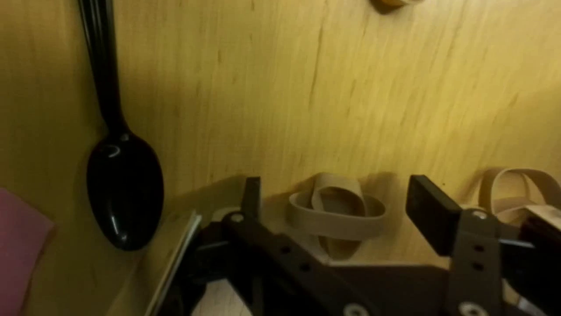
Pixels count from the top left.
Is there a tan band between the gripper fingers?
Yes, a looped tan band lies between them.

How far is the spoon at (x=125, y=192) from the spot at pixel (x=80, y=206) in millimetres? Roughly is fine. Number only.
36

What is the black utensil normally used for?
Eating or stirring food

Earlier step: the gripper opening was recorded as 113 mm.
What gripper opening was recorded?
113 mm

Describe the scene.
A black gripper is above a light wooden surface with several objects scattered on it. A glossy black utensil lies on the left near something pink at the edge. Tan looped bands sit near the gripper and at the right side.

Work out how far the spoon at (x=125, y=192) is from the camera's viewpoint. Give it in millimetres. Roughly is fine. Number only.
151

